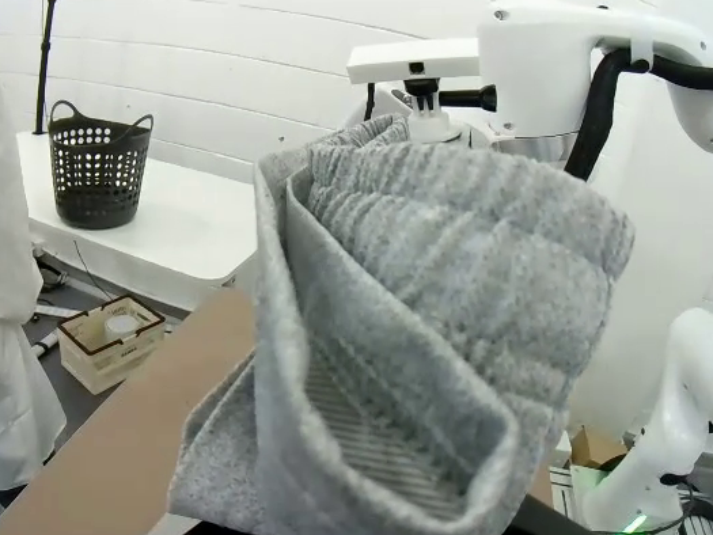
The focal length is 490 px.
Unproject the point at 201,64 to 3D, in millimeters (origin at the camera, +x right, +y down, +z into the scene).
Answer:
(-566, -757, 1653)

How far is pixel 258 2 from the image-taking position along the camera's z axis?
1554 millimetres

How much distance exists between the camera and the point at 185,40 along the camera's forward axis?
162.9 centimetres

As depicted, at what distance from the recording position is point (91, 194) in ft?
3.007

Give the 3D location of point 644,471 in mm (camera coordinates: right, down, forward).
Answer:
(452, 313, 626)

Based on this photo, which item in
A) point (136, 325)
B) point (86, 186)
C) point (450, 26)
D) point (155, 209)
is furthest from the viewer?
point (136, 325)

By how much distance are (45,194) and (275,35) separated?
0.974 m

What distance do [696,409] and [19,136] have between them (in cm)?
196.4

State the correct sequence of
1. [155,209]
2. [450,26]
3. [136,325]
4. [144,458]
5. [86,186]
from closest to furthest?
1. [144,458]
2. [86,186]
3. [155,209]
4. [450,26]
5. [136,325]

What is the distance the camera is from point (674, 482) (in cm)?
60.0

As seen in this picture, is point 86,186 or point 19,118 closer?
point 86,186

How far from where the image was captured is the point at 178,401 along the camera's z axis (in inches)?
22.87

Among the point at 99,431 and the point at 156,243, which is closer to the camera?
the point at 99,431

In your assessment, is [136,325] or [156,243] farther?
[136,325]

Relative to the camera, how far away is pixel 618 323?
1.711 metres

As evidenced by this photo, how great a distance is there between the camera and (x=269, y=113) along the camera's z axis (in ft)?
5.527

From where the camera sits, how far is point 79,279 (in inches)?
76.93

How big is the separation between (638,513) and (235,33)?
1.809 m

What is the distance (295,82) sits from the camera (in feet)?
5.365

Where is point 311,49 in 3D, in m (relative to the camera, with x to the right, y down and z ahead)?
(-0.149, -0.759, 1.591)

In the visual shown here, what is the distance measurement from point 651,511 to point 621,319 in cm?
122.9

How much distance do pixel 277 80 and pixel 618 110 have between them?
119.2 centimetres

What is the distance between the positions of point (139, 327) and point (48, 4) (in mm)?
1253
